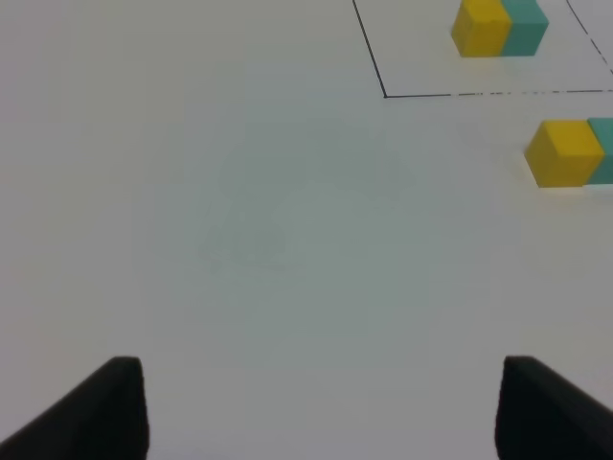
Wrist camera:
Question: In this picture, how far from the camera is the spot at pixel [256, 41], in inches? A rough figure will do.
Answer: 23 in

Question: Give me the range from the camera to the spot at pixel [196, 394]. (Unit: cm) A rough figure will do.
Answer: 36 cm

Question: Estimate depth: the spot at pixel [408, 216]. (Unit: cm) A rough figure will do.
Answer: 46 cm

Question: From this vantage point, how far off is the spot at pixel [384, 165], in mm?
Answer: 491 mm

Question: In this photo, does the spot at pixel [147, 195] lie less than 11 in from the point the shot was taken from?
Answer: no

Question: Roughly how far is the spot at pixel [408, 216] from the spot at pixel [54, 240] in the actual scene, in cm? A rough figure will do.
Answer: 27 cm

